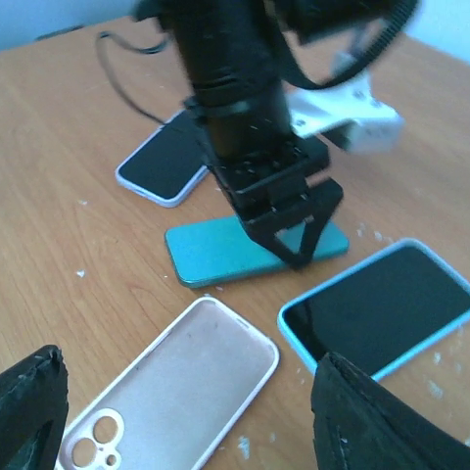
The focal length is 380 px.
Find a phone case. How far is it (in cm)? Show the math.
Pixel: (177, 400)
Endpoints: (127, 367), (212, 452)
Size in pixels = sqrt((212 - 127)^2 + (452 - 367)^2) = 120 px
True size: about 7.7 cm
Depth = focal length * true size / size in pixels = 380 * 7.7 / 120 = 24.4 cm
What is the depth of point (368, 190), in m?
0.382
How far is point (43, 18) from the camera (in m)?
0.629
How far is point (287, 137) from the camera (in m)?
0.247
